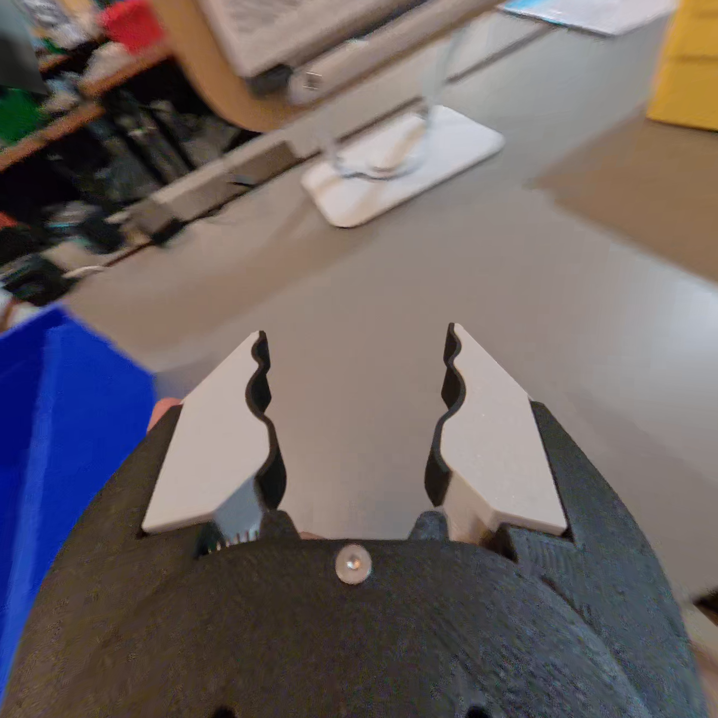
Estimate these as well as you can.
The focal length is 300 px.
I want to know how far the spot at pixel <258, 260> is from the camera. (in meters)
0.377m.
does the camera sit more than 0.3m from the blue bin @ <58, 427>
Nope.
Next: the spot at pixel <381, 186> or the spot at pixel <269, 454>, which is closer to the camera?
The spot at pixel <269, 454>.
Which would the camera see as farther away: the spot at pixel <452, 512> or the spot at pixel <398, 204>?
The spot at pixel <398, 204>.
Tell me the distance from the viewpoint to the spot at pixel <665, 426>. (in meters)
0.180m.
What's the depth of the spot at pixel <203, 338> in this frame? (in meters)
0.334m.
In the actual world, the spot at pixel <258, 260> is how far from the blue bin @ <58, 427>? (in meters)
0.261m.
